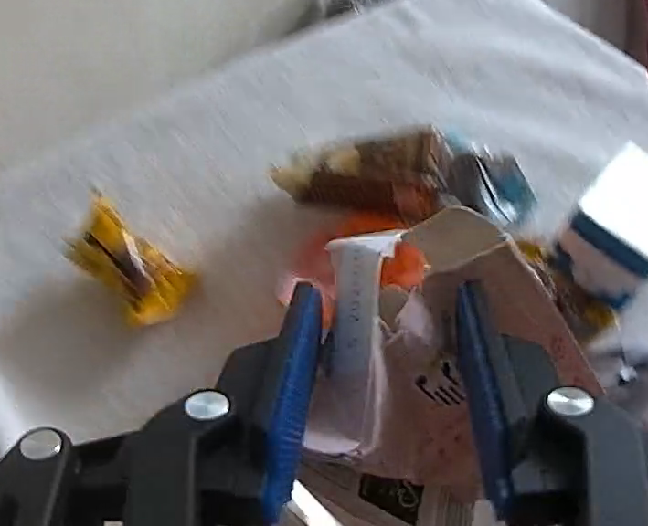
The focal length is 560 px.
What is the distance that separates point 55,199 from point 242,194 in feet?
0.381

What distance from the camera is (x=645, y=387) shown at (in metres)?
0.214

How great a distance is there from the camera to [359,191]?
0.924 ft

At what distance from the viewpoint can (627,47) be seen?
1.145 m

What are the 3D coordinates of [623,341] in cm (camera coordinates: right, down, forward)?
(15.9, 4.9, 27.3)

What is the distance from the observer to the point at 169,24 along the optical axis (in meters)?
0.774

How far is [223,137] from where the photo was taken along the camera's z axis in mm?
346

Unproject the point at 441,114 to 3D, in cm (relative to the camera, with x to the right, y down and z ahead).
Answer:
(8.0, -10.0, 36.7)

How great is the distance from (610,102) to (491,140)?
121 mm

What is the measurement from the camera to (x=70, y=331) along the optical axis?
0.878 feet

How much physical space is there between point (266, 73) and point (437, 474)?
0.329 meters

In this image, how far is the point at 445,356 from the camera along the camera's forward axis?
0.117 metres

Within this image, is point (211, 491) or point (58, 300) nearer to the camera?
point (211, 491)

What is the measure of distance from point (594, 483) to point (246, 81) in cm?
36.3

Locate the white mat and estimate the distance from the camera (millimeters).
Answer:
(487, 59), 405 millimeters

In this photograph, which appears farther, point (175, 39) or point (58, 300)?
point (175, 39)

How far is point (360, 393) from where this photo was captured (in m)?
0.112

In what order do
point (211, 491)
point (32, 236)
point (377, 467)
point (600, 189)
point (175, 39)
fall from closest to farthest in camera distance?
point (211, 491)
point (377, 467)
point (600, 189)
point (32, 236)
point (175, 39)

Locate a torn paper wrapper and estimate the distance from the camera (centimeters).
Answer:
(396,406), 11.7 centimeters
